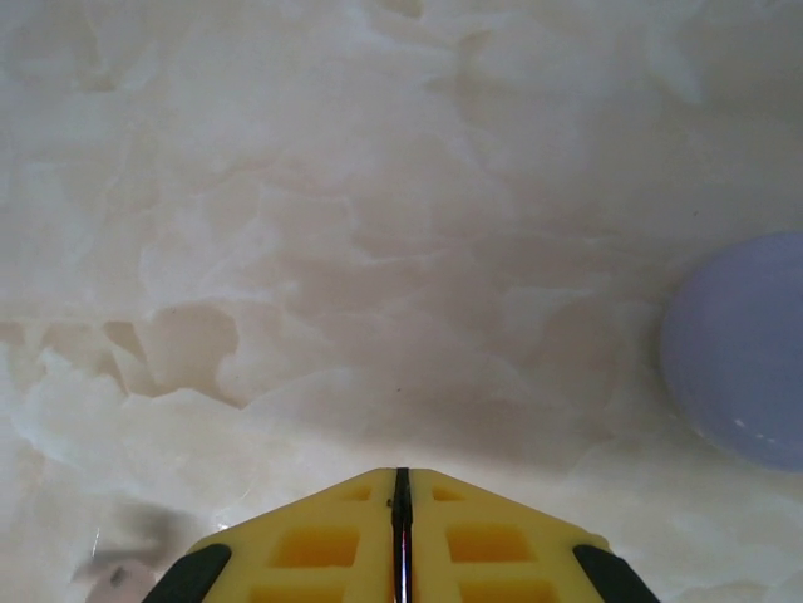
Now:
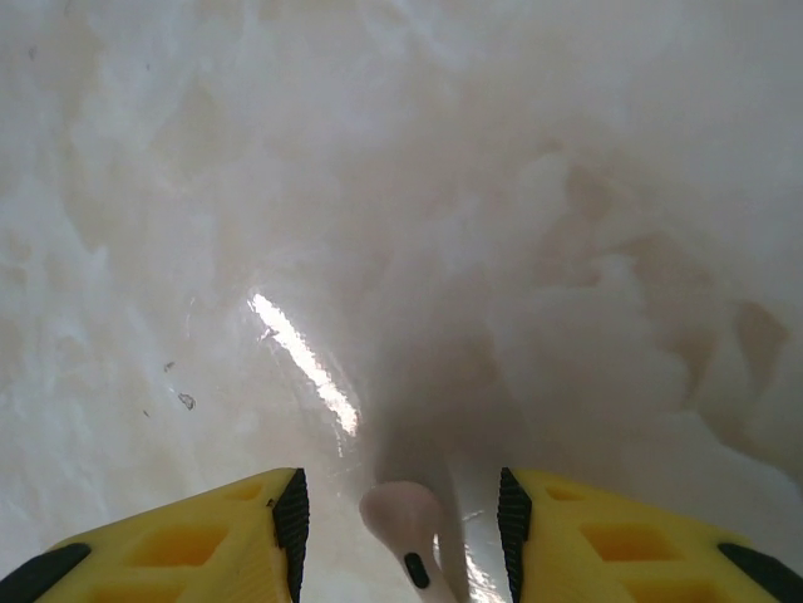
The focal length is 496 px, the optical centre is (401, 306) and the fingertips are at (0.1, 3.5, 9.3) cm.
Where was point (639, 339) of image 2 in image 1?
[82, 380]
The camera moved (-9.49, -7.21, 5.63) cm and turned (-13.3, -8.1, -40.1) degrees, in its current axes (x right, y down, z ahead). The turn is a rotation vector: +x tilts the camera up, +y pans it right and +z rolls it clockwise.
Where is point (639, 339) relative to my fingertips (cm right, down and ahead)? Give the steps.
Same point in image 1: (82, 380)
Lens distortion: small
Corrected for the turn = (82, 380) rotated by (13.3, 8.1, 40.1) degrees = (222, 80)
Parallax in x = 222 - 639 = -417 px
Pixels from centre = 222 - 401 = -179 px
Depth = (focal length · move right - pixels from centre · move ahead) / parallax = (496 · (-9.49) - (-179) · 5.63) / (-417) = (-4707.04 - (-1007.77)) / (-417) = -3699.27 / (-417) = 8.9 cm
Right of the camera = (x - centre x) · depth / focal length = (639 - 401) · 8.9 / 496 = 4.3 cm
Down from the camera = (y - centre y) · depth / focal length = (339 - 306) · 8.9 / 496 = 0.6 cm
Offset = (right, down, depth) - fingertips = (4.3, 0.6, 8.9) - (0.1, 3.5, 9.3) = (4.2, -2.9, -0.4) cm
Between the fingers? no
